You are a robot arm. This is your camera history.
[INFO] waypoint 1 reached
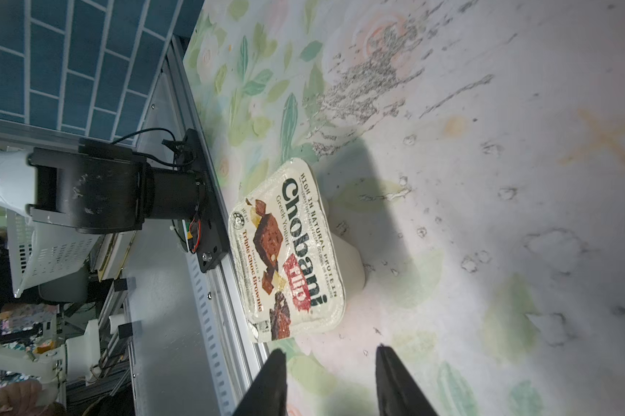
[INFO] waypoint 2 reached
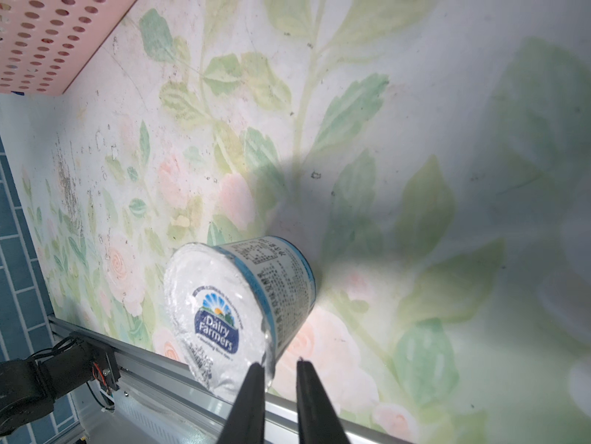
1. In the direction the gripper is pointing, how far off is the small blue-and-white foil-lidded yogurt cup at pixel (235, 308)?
About 1.8 cm
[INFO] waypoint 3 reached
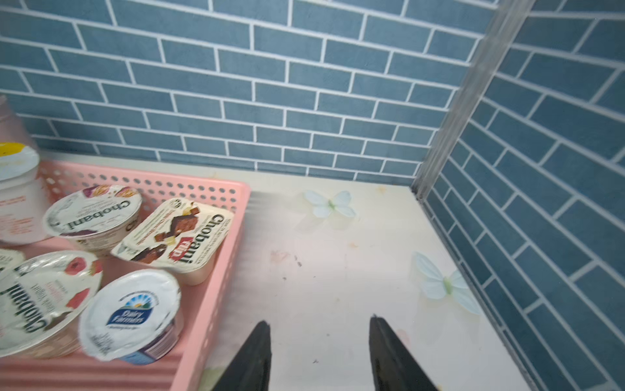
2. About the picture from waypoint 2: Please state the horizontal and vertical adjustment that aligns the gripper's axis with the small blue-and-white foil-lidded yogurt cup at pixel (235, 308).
Left by 1.8 cm / up by 1.3 cm
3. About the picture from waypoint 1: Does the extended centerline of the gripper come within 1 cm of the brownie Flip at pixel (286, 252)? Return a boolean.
False
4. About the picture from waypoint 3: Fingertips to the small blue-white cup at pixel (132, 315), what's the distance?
About 20.9 cm
